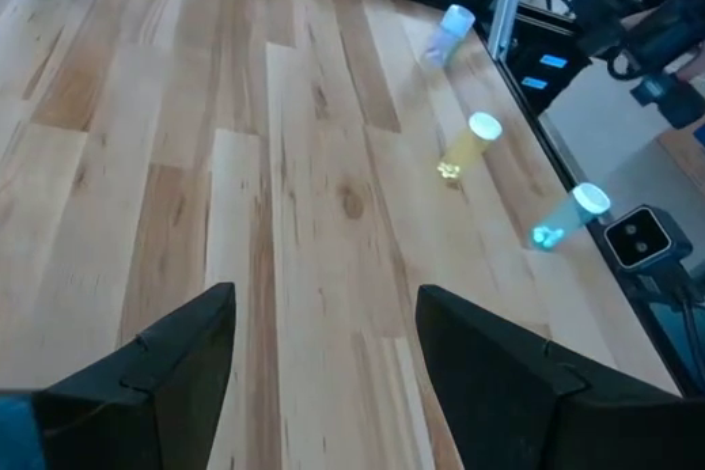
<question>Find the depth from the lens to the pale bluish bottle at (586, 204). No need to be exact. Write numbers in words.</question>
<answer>thirty-four centimetres</answer>
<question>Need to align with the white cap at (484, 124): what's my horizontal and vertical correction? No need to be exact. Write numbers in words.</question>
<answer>right: fifteen centimetres, up: one centimetre</answer>
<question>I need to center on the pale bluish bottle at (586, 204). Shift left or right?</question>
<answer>right</answer>
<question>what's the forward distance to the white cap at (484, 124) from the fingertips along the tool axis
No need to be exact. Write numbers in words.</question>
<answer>twenty-seven centimetres</answer>
